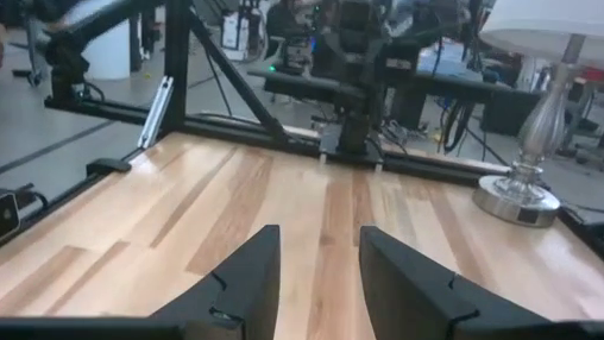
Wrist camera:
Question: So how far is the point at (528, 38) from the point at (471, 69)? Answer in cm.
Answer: 70.1 cm

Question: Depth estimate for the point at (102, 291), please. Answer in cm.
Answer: 34.5 cm

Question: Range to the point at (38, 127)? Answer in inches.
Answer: 111.1 in

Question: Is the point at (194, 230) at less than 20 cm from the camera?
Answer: nope

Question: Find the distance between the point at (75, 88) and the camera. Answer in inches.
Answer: 31.0 in

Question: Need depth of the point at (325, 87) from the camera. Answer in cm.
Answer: 118.2 cm

